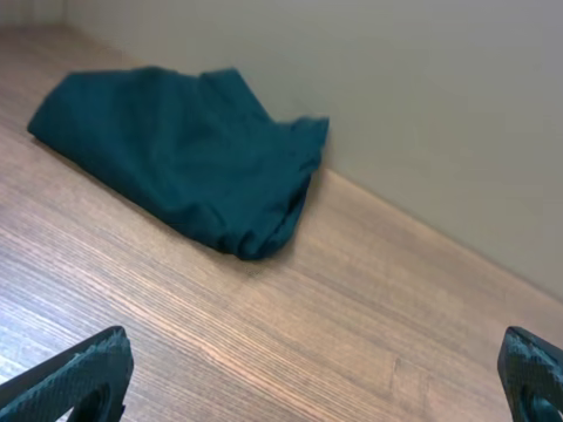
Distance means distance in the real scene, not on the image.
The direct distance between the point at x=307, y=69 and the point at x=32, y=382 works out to 52.7 cm.
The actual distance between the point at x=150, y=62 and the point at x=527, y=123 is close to 56.5 cm.
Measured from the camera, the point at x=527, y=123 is 46.1 cm away.
